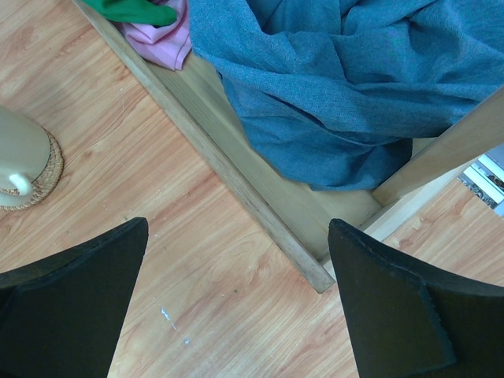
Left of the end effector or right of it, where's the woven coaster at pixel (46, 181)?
left
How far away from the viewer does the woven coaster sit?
13.0 in
